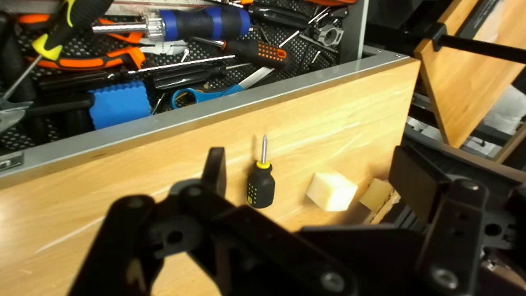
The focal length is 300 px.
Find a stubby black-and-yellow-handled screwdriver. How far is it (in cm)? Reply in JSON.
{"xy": [66, 29], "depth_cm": 26.7}
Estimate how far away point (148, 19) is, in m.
0.319
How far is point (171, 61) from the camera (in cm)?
36.5
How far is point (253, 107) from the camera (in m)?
0.352
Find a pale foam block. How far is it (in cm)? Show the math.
Location: (331, 191)
Opposite edges: (312, 180), (350, 202)
Apparent size = √((350 - 312)² + (202 - 180)²) = 44 px
Real size ≈ 7.1 cm
Distance = focal length · real size / apparent size = 300 · 7.1 / 44 = 48.4 cm
